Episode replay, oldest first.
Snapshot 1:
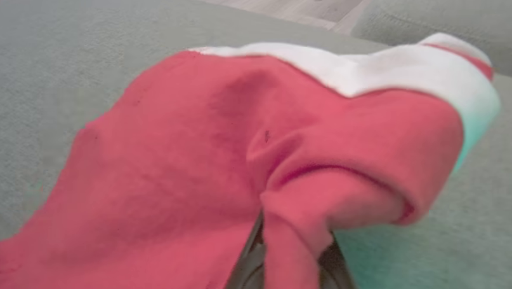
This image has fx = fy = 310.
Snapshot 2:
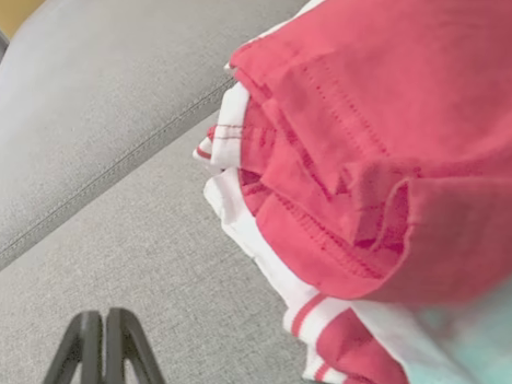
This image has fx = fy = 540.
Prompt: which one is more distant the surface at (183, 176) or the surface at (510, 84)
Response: the surface at (183, 176)

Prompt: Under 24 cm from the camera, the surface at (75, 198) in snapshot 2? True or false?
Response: false

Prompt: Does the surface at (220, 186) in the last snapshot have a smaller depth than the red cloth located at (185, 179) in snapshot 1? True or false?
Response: false

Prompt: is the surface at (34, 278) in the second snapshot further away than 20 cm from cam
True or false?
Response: true

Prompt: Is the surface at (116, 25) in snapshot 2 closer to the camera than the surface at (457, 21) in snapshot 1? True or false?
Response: false

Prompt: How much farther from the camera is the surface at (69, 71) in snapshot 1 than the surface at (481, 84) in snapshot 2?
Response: 7.9 cm

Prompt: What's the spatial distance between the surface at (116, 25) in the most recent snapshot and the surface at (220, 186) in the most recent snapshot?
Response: around 75.9 cm

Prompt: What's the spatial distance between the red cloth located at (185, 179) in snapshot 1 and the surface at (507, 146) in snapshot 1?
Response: around 17.1 cm

